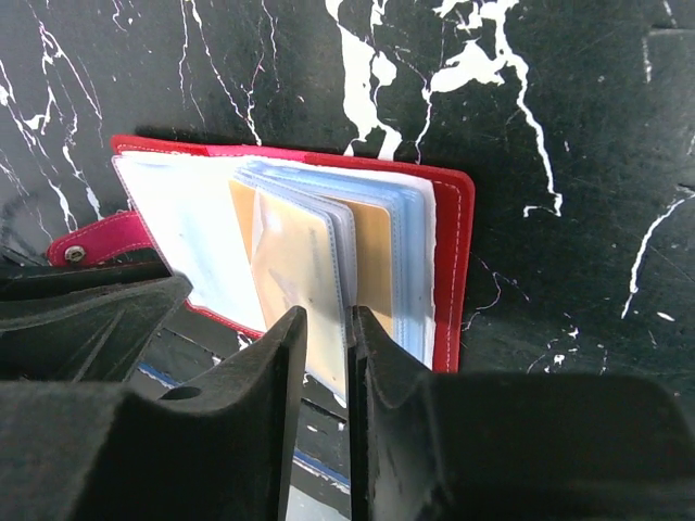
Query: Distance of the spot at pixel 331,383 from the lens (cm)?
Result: 17.7 cm
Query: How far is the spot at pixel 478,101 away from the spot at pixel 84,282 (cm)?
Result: 18.7 cm
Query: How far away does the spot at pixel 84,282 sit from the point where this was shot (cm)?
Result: 19.8 cm
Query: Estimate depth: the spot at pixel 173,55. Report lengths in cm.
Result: 15.3 cm
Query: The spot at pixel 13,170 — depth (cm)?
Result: 26.3 cm
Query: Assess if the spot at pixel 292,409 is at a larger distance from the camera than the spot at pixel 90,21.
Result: nope
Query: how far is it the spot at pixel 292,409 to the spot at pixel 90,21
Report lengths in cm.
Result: 16.6 cm
